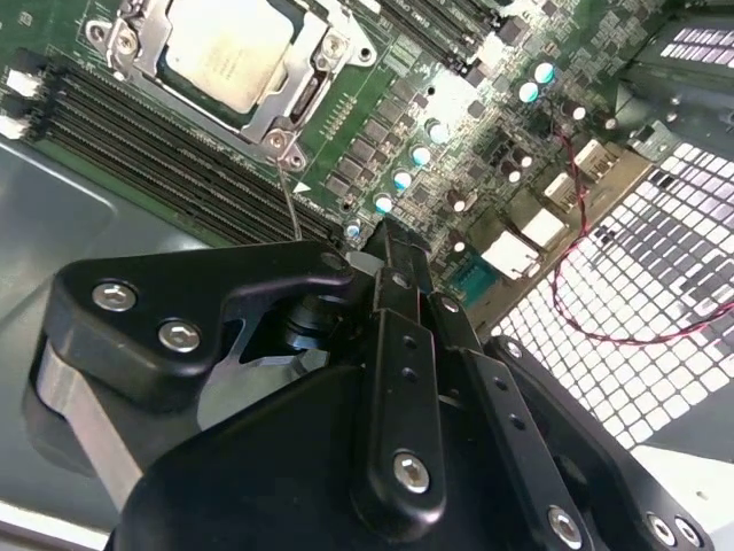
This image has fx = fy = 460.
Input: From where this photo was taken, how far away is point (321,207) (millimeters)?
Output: About 224 mm.
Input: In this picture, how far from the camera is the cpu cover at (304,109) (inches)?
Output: About 7.7 in.
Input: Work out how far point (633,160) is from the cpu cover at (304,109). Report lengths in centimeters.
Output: About 14.2 cm.
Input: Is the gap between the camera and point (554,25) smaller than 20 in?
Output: Yes.
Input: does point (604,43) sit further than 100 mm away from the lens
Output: Yes.
